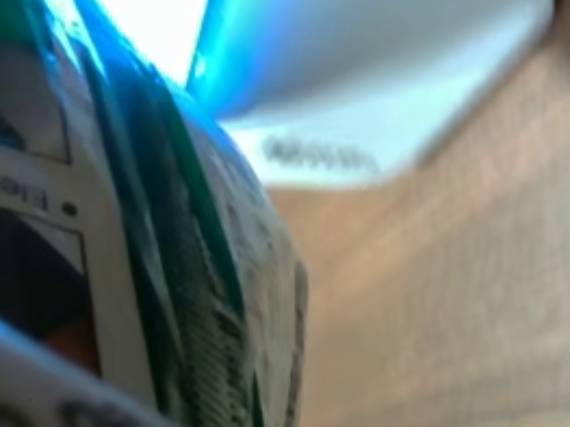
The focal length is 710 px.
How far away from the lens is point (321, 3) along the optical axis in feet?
0.458

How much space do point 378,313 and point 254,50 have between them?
0.372 ft

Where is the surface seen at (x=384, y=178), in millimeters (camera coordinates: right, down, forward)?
(30, -10, 220)

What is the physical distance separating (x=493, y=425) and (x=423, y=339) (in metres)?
0.035

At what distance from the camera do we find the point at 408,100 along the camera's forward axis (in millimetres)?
171

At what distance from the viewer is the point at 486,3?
0.478ft

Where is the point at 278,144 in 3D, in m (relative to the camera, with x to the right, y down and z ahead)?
(-0.002, -0.017, 0.181)

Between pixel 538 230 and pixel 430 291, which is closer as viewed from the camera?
pixel 538 230

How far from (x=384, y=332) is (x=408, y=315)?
0.019 meters

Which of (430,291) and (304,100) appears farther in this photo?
(430,291)

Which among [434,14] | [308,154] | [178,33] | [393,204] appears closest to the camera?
[434,14]

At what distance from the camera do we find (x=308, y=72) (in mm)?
156

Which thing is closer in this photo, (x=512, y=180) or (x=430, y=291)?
(x=512, y=180)

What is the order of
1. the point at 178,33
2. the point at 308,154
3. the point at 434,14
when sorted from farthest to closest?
the point at 308,154 > the point at 178,33 > the point at 434,14

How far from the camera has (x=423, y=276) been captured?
20.7cm

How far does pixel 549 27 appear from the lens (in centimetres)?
15.3

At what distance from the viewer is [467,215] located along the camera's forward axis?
18.6 cm

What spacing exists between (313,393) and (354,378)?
44 mm

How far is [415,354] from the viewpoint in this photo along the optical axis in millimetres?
216

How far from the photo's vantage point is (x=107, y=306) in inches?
3.34

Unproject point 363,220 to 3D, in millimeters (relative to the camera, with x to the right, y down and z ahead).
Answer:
(26, 3, 237)

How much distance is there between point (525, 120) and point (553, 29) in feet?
0.066

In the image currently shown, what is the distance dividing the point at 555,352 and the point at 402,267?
2.56 inches
